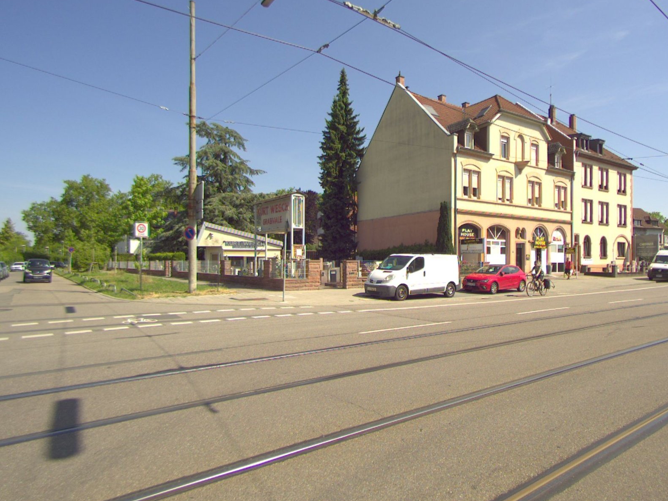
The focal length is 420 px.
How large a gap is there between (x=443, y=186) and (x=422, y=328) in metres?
23.5

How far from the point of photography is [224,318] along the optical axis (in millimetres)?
10527

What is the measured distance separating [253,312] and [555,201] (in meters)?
35.1

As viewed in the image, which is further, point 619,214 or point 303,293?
point 619,214

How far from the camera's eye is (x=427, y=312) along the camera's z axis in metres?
11.8

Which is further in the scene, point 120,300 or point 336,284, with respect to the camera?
point 336,284

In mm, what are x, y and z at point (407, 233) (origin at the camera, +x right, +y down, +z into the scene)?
(6074, -1333, 34172)

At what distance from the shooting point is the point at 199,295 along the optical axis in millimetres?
16237

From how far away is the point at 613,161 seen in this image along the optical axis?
43.0m

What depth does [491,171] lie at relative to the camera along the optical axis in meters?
32.8

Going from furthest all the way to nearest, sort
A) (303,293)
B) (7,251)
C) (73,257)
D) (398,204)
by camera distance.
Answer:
(7,251)
(73,257)
(398,204)
(303,293)

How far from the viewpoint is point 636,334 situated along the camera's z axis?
26.4 feet

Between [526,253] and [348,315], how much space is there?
2896 cm

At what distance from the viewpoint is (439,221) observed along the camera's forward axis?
97.3ft

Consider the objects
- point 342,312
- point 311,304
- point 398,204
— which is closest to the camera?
point 342,312

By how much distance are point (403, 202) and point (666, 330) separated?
26.6m

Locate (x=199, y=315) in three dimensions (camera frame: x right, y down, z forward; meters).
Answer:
(-3.57, 1.65, 11.15)

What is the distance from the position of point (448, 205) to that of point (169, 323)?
24372 millimetres

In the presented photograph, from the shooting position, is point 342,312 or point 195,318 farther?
point 342,312

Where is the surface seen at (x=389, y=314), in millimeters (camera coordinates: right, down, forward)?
(1545, 1679, 11405)

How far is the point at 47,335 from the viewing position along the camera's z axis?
8.27 m

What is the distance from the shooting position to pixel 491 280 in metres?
21.3

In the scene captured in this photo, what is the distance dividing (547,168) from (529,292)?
21.2m
